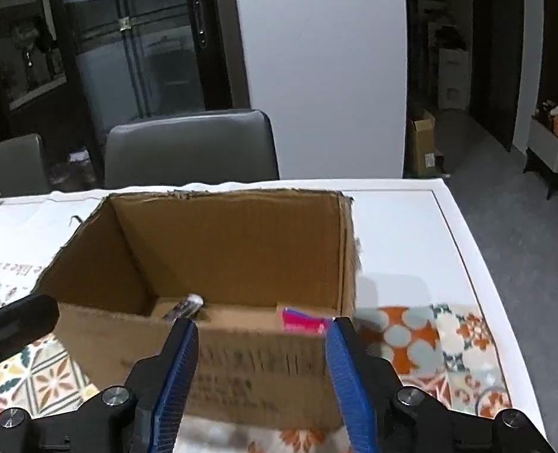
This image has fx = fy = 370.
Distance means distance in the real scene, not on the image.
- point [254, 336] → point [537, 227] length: 1931 millimeters
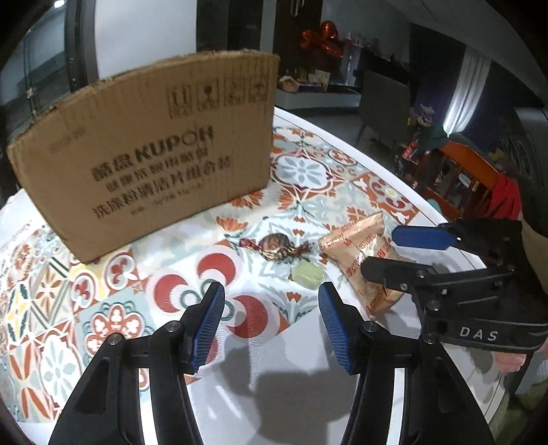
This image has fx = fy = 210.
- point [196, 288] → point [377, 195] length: 243 millimeters
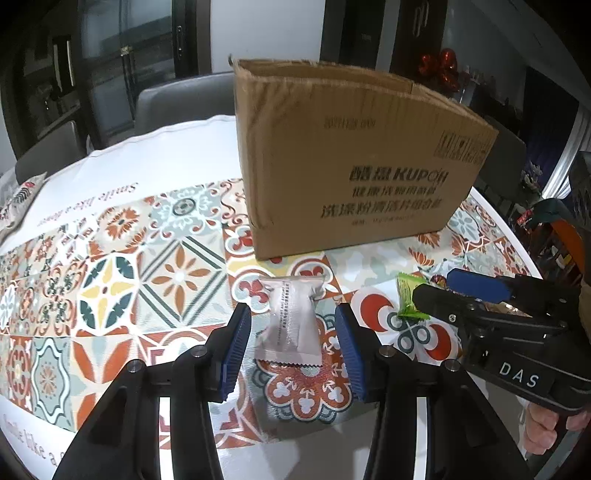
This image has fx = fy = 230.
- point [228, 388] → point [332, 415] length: 104 millimeters
